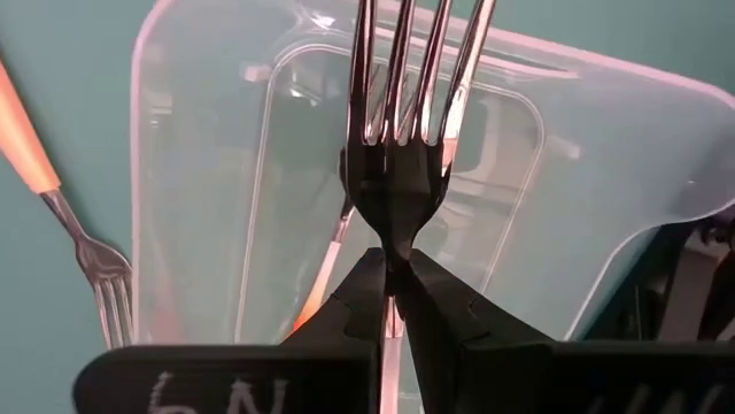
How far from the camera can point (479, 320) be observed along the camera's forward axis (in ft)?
0.21

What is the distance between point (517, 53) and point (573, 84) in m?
0.03

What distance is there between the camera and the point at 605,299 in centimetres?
18.8

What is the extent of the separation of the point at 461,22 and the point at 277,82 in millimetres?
76

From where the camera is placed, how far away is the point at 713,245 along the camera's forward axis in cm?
16.1

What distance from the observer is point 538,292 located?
7.47 inches

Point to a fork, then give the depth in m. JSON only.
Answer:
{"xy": [397, 184], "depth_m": 0.098}

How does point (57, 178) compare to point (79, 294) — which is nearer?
point (57, 178)

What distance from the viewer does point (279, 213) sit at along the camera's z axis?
6.92 inches

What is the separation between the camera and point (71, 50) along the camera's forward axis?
0.489 ft

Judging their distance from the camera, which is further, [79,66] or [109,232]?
[109,232]

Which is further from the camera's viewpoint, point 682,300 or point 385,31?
point 682,300

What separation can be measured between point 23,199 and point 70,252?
1.23 inches

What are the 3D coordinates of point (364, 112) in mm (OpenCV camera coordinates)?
(0, -24, 97)

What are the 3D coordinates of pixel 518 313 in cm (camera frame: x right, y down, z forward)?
(8.0, 5.7, 19.5)

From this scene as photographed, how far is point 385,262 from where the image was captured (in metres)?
0.10

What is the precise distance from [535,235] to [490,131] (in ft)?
0.18

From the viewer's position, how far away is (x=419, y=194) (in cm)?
9.9
